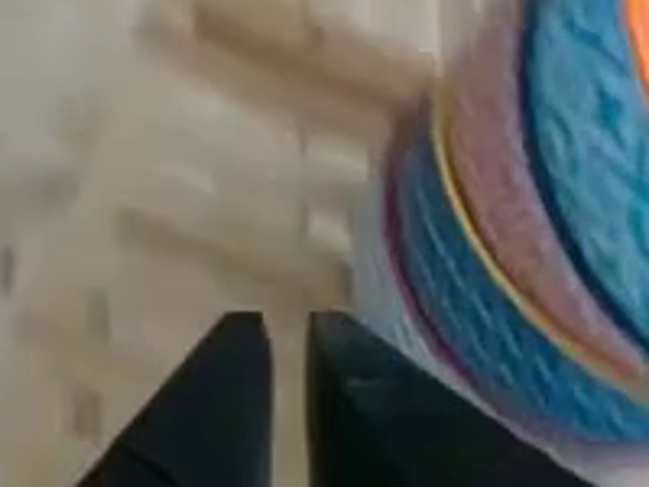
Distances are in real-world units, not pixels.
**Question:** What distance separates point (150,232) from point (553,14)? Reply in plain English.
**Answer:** Just about 29.7 cm.

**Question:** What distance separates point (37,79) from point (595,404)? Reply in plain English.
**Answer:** Just about 34.2 cm.

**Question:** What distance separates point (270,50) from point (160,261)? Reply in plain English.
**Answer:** Just about 13.9 cm.

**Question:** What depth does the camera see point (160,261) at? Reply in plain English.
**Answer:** Roughly 48.9 cm.

